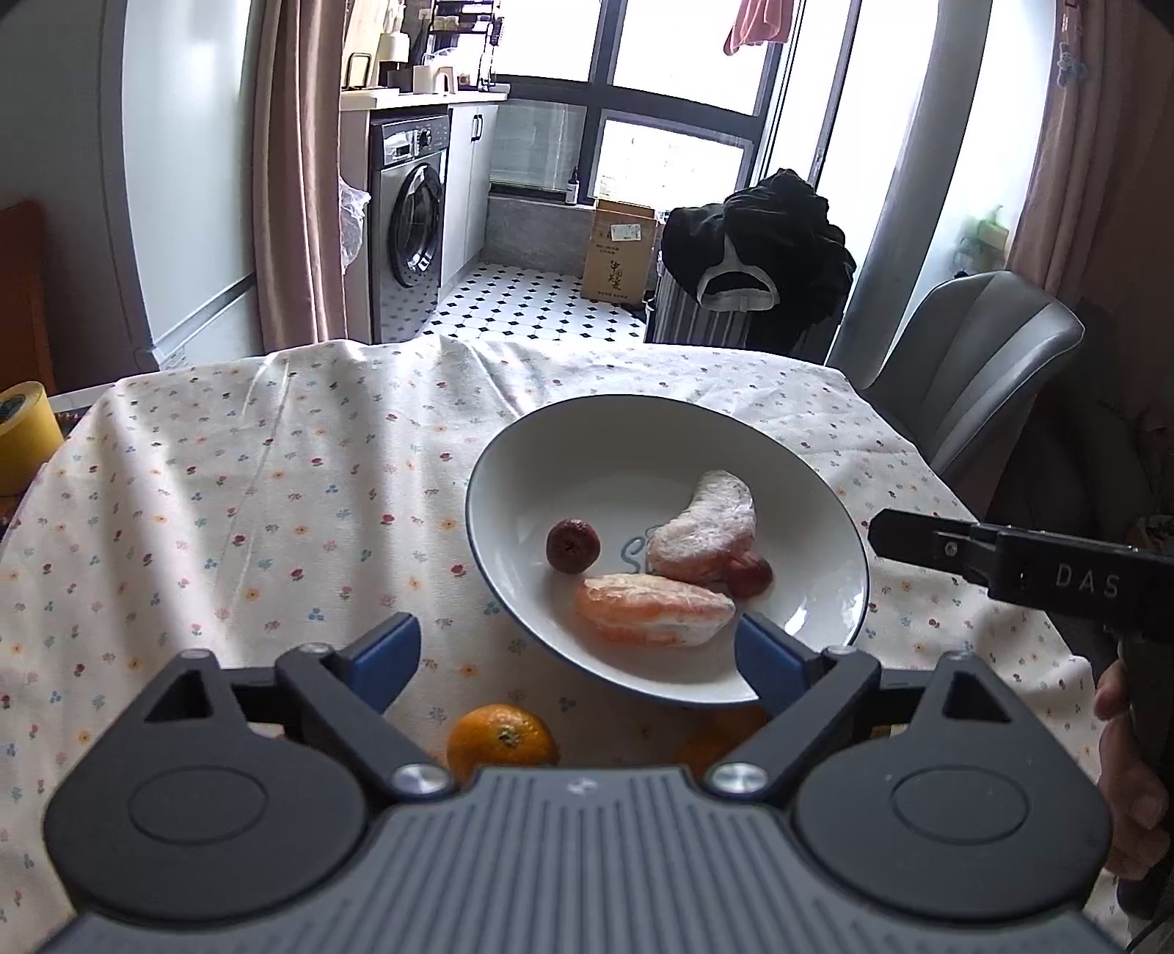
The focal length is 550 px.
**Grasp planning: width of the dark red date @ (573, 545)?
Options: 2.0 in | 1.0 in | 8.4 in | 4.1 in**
1.0 in

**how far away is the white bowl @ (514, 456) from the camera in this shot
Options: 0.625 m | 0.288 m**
0.288 m

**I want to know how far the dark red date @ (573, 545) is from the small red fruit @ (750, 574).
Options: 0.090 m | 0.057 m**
0.090 m

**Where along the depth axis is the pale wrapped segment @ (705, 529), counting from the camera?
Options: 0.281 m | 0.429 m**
0.281 m

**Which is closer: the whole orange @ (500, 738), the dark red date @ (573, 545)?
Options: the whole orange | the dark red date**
the whole orange

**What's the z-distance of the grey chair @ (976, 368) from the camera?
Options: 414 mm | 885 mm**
885 mm

